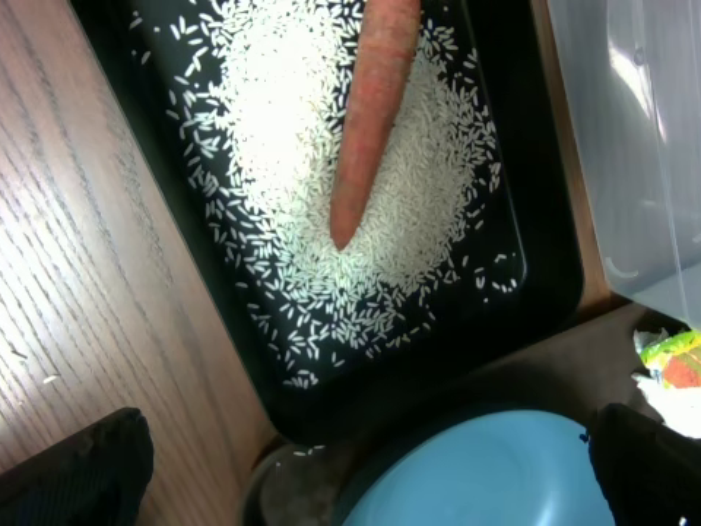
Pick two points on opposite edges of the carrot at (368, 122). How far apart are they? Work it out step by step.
Actual span ≈ 2.3 cm
Endpoints: (346, 118), (392, 127)
Span in the image = sqrt((392 - 346)^2 + (127 - 118)^2) = 47 px
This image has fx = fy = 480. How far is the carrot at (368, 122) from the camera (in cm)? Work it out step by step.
Distance from the camera = focal length * actual span / span in the image = 480 * 2.3 / 47 = 23.5 cm
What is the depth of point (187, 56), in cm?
21.6
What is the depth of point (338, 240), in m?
0.252
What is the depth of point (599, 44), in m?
0.245
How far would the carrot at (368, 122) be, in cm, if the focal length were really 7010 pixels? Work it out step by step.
Distance from the camera = focal length * actual span / span in the image = 7010 * 2.3 / 47 = 343.0 cm
